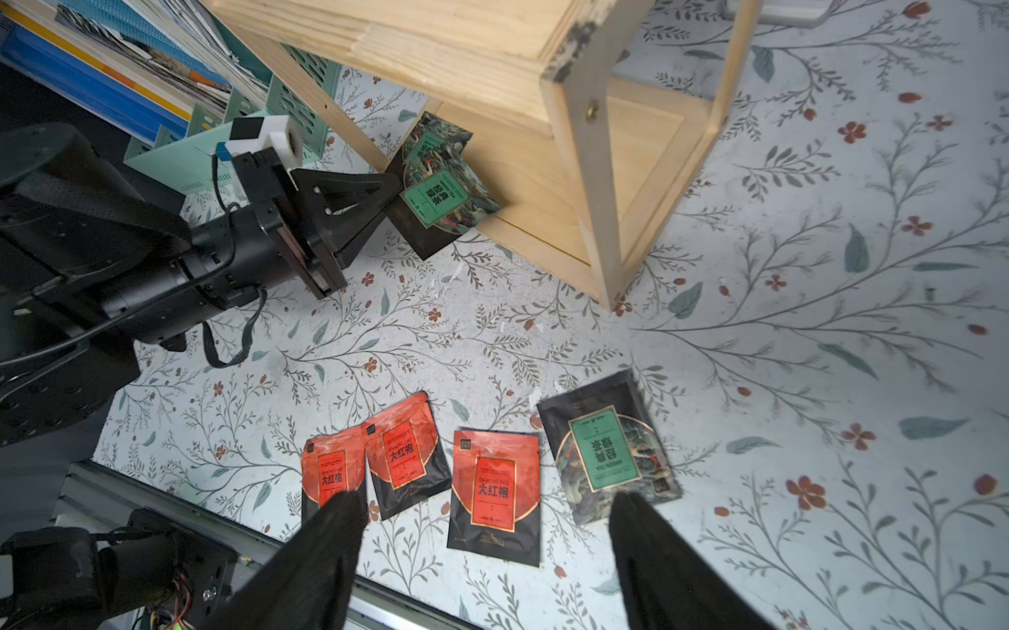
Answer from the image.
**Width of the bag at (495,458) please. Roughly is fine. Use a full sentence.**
A gripper closing on the bag at (495,458) needs an opening of about 0.08 m.

